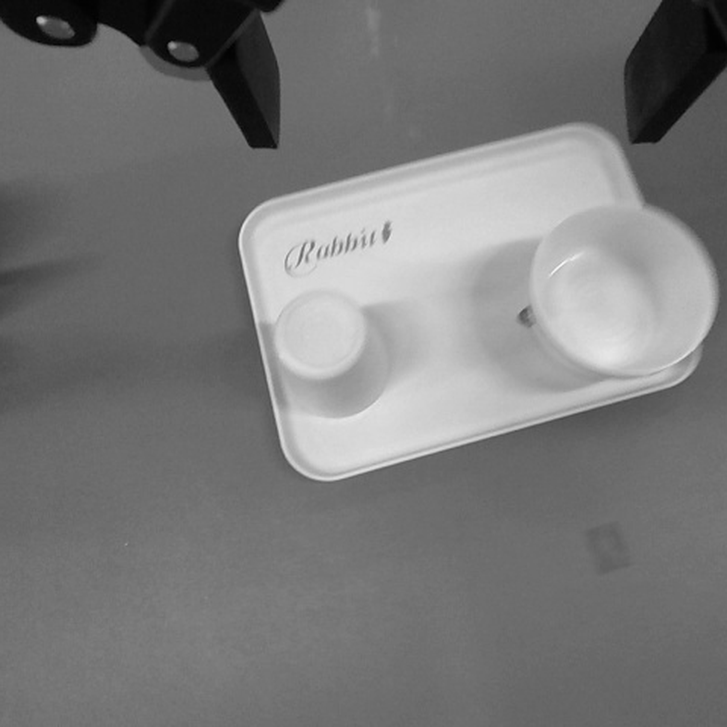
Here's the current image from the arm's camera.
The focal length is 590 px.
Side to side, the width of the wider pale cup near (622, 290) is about 12 cm.
